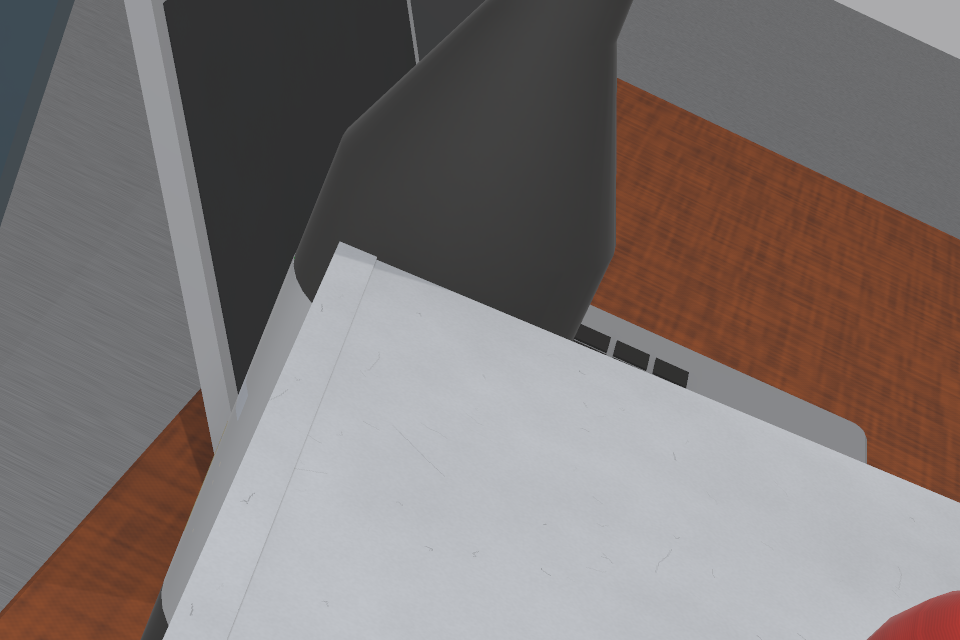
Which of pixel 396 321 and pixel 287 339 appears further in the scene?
pixel 287 339

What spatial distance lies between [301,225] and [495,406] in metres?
0.275

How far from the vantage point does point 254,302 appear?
0.661 metres

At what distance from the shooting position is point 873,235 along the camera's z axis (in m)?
1.224

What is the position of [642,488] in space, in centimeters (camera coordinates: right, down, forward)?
(3.5, 3.7, 45.0)

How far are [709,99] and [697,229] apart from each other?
2.806m

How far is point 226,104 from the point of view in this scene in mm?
645

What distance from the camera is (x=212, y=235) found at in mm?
625

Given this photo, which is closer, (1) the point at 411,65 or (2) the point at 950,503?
(2) the point at 950,503

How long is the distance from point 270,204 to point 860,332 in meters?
0.481

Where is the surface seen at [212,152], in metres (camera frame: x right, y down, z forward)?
(-0.081, -0.051, 0.629)

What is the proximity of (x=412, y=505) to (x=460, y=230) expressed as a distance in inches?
4.31

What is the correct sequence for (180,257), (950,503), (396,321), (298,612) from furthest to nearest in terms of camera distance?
(180,257) > (950,503) > (396,321) > (298,612)

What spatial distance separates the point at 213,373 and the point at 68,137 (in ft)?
6.881

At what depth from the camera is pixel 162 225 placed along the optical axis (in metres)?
2.551

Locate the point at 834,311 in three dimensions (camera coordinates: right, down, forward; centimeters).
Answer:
(18.7, -0.4, 109.2)

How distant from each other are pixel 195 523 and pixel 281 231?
0.504 ft

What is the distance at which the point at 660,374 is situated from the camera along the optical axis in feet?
2.977

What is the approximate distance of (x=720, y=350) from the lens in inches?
38.96

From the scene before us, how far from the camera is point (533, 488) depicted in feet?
1.414

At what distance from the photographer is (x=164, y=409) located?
2.184m

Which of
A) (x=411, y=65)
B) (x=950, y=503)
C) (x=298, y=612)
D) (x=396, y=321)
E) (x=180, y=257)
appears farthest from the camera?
(x=411, y=65)
